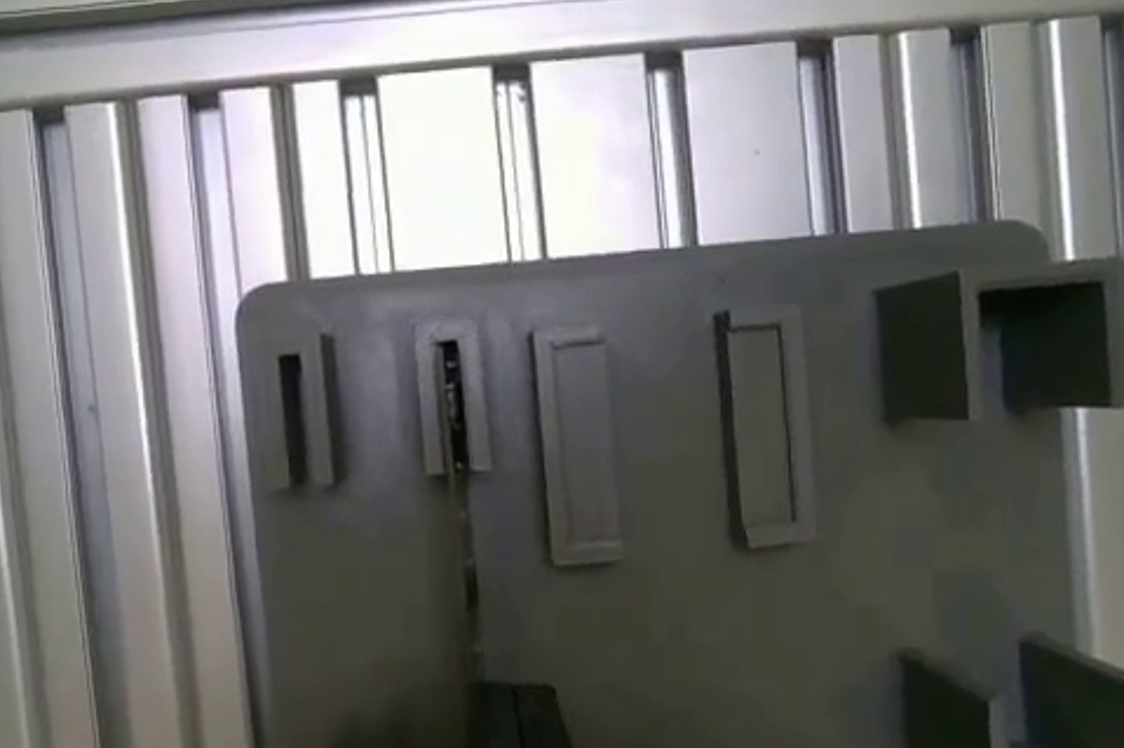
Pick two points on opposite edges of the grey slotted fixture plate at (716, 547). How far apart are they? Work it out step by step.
True size ~ 20.7 cm
Edges: (256, 531), (1064, 531)
Size in the image = 1064 - 256 = 808 px
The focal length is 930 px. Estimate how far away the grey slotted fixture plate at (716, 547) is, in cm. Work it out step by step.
Distance = focal length * true size / size in the image = 930 * 20.7 / 808 = 23.8 cm
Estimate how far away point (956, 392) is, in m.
0.201
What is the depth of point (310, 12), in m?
0.242
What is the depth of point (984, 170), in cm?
24.2
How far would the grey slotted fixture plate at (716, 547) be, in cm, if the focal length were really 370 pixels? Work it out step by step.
Distance = focal length * true size / size in the image = 370 * 20.7 / 808 = 9.5 cm
